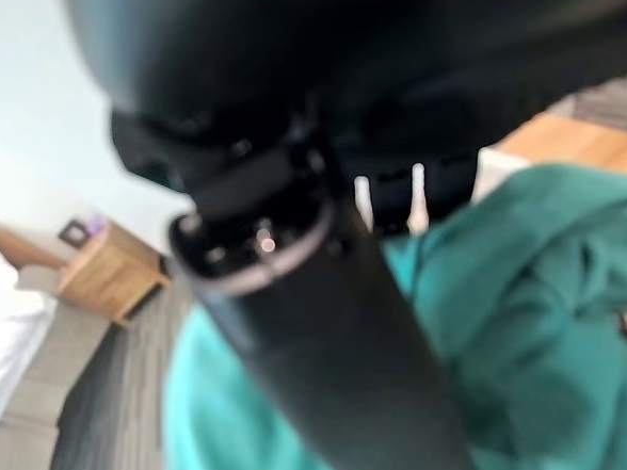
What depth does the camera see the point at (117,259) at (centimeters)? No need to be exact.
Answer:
153
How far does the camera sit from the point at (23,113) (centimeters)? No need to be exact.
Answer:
98
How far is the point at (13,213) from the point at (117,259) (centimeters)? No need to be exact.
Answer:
53
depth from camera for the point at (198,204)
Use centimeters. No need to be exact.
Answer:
6
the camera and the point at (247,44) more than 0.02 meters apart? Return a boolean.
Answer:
true
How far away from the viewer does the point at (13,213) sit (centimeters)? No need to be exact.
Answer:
149
